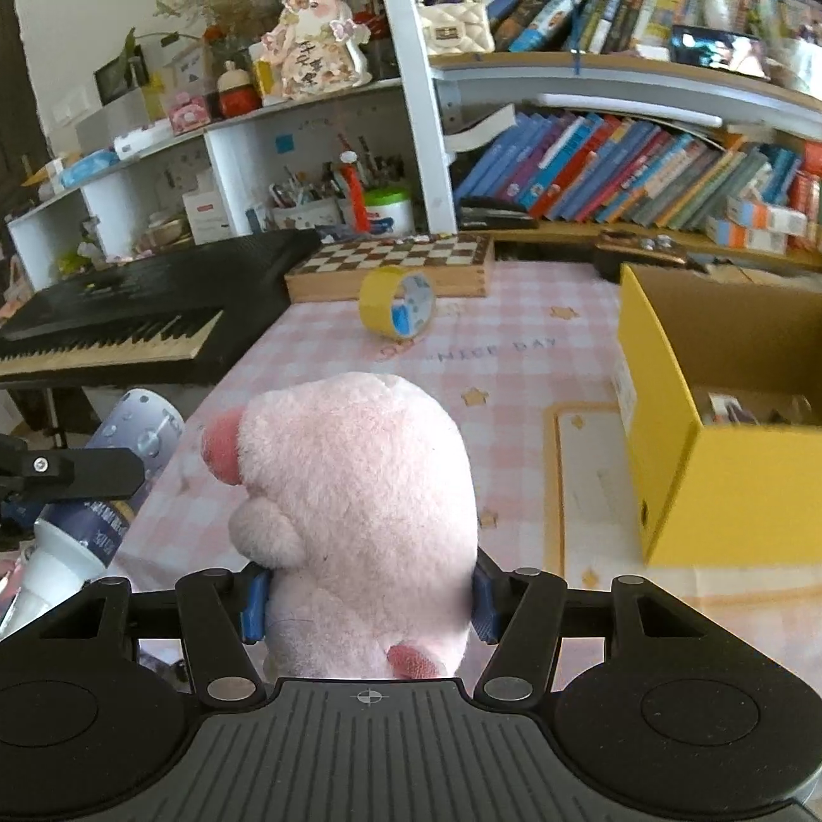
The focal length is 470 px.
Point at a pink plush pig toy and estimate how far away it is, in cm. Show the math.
Location: (363, 525)
Edges: (249, 560), (476, 506)
Size in the image = √((476 - 249)² + (560 - 506)²) = 233 px
Physical size ≈ 5.5 cm
Distance = focal length × physical size / size in the image = 470 × 5.5 / 233 = 11.1 cm
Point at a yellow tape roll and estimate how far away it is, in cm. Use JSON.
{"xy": [396, 302], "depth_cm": 49.2}
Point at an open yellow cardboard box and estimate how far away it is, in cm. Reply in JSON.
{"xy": [748, 468], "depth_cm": 18.6}
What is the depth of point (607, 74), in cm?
51.0
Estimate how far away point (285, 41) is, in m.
0.52
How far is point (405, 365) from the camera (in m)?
0.49
